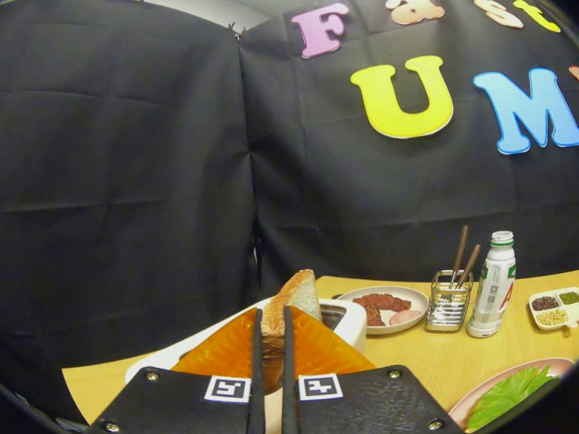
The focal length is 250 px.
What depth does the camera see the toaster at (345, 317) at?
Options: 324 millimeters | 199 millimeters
199 millimeters
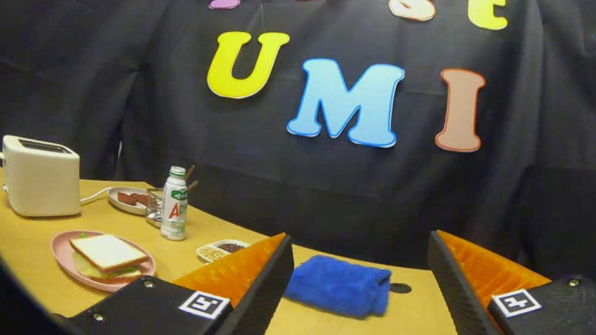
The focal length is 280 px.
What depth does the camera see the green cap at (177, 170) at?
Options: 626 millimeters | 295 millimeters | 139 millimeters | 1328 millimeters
626 millimeters
